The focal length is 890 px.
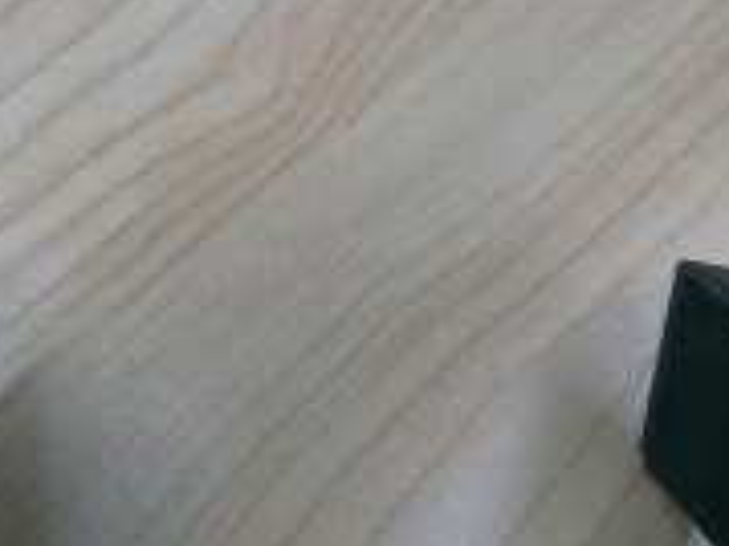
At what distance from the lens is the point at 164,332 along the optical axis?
0.105m

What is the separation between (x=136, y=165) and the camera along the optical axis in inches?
4.55

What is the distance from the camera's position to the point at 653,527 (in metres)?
0.101

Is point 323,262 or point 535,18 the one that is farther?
point 535,18

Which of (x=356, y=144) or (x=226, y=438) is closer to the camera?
(x=226, y=438)

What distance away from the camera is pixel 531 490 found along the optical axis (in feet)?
0.334

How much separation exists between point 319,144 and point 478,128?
0.022m

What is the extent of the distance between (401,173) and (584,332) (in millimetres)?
31

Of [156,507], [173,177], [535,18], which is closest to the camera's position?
[156,507]

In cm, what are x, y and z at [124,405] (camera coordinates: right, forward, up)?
(-2.8, 10.0, -1.5)

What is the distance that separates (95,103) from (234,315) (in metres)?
0.037

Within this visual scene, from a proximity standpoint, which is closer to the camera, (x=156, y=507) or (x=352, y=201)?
(x=156, y=507)

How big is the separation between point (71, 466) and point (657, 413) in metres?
0.065

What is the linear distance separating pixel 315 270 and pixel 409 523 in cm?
3.3

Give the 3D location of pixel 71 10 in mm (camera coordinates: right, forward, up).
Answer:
(-43, 126, 38)

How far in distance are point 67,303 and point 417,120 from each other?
0.053 m

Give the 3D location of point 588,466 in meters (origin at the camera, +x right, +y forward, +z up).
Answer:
(0.025, 0.104, -0.022)

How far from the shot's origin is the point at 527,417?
0.348 feet

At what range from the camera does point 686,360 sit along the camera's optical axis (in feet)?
0.290

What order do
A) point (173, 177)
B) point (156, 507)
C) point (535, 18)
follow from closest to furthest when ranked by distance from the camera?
point (156, 507) < point (173, 177) < point (535, 18)

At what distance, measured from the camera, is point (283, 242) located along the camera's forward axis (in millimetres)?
113

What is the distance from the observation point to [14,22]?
0.408ft

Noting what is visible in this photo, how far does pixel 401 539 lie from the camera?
9.7cm
